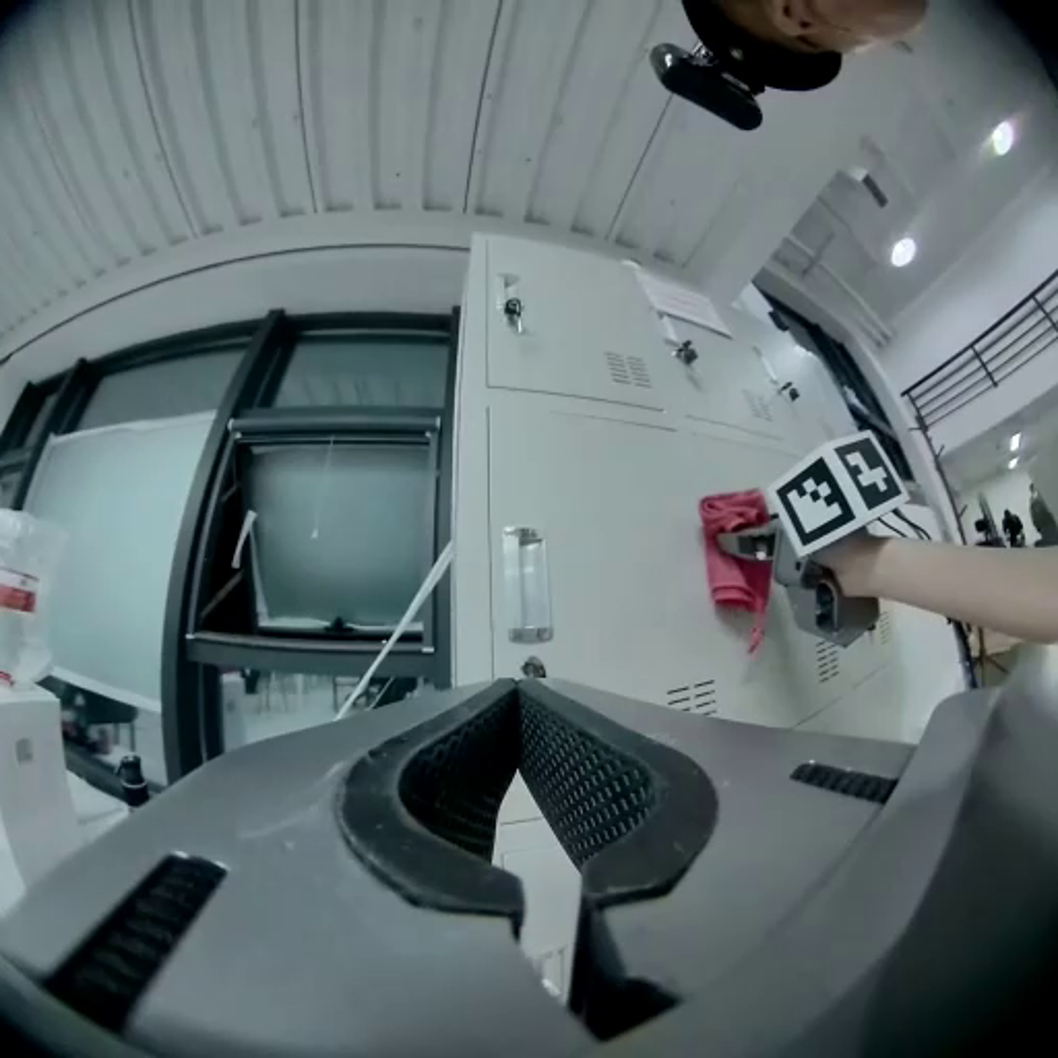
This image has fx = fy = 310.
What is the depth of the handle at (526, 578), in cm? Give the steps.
Real size: about 10.6 cm
Edge pixels: (522, 528), (531, 642)
Apparent size = sqrt((531 - 522)^2 + (642 - 528)^2) = 114 px
Depth = focal length * real size / apparent size = 310 * 10.6 / 114 = 28.8 cm
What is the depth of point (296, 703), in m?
0.99
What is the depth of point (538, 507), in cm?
31.1
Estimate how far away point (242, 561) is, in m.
1.03
